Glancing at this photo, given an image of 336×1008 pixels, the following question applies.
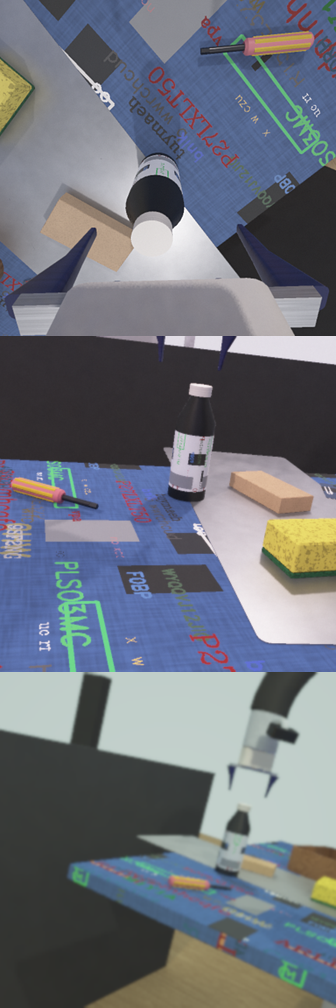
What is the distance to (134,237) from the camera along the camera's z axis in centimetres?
16.1

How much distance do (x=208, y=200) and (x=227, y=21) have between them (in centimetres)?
22.6

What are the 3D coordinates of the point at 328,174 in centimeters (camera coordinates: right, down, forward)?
(56.3, 2.4, 79.0)

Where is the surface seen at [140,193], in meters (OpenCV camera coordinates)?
(-0.023, 0.022, 0.191)

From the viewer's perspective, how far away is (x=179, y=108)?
0.289 metres

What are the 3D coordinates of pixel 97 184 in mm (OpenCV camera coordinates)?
(-99, 23, 317)

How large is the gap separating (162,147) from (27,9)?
21.9 centimetres

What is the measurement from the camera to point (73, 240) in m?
0.315

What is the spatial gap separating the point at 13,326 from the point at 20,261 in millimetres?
140

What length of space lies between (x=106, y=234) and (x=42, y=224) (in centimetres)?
10.3

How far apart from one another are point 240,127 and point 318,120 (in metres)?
0.103

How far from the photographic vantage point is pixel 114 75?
277 millimetres

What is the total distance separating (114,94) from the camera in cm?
28.3

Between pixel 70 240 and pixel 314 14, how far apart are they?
0.417 m

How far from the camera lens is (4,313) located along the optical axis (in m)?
0.384

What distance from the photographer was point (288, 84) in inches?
11.10

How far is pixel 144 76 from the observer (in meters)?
0.278

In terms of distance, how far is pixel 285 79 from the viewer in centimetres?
28.1
